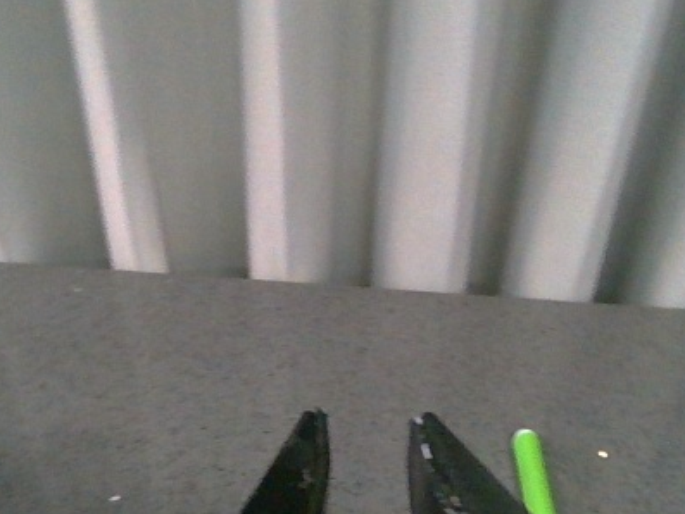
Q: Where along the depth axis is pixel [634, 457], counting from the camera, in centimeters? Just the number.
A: 42.9
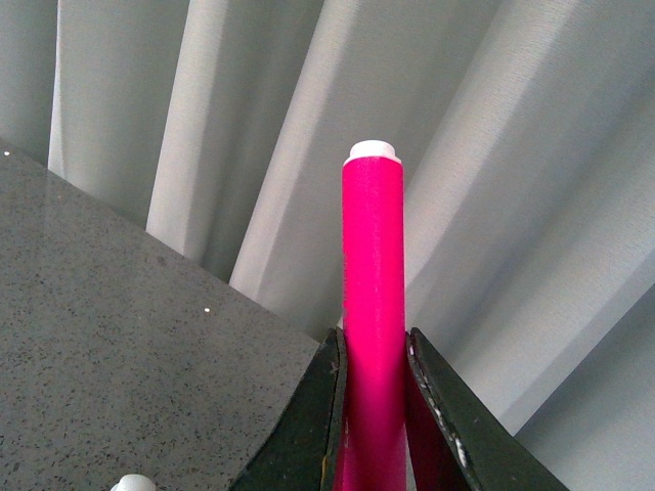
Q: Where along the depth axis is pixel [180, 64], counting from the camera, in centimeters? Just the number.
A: 36.7
